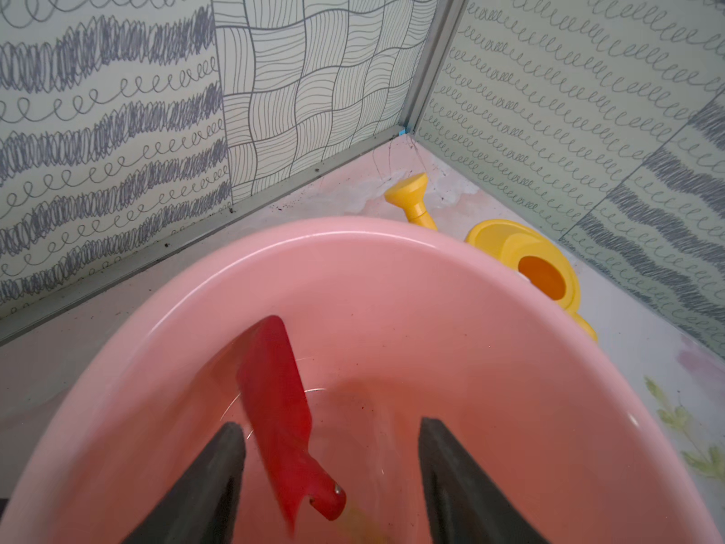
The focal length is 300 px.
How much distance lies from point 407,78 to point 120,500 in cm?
60.9

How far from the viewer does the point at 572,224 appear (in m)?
0.540

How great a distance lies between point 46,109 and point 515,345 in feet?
1.080

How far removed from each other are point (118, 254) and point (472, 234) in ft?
1.177

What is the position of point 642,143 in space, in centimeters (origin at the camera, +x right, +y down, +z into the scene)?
(36.3, -15.8, 43.6)

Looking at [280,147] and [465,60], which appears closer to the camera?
[280,147]

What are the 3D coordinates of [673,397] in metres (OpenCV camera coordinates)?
(0.346, 0.131, 0.385)

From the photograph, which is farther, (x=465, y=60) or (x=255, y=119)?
(x=465, y=60)

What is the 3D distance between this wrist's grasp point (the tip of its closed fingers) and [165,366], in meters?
0.076

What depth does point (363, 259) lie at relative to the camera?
0.555 ft

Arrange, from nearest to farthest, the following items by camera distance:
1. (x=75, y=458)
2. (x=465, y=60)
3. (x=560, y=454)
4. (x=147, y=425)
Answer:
(x=75, y=458)
(x=147, y=425)
(x=560, y=454)
(x=465, y=60)

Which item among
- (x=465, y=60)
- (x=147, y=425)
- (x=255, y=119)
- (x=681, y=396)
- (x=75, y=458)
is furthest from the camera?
(x=465, y=60)

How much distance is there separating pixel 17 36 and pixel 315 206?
290 millimetres

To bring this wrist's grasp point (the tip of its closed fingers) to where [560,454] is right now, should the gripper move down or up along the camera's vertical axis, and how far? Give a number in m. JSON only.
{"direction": "down", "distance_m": 0.030}

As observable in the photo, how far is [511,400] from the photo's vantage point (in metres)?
0.172

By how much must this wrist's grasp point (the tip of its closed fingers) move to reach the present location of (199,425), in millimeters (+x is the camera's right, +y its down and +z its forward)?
(-74, 25, 54)

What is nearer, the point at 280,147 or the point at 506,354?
the point at 506,354

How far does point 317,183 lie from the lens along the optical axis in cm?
43.1

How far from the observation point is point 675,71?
1.266ft

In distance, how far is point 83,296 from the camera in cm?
27.9

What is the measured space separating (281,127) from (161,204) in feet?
0.546

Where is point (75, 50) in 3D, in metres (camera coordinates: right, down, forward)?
(-0.193, -0.140, 0.182)

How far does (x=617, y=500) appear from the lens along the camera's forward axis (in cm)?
12.9

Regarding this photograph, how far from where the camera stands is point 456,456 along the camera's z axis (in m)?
0.081

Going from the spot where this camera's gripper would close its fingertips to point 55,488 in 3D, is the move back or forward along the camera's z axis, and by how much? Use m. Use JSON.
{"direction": "back", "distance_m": 0.020}

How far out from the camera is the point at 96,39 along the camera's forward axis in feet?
0.612

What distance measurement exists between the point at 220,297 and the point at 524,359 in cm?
14.9
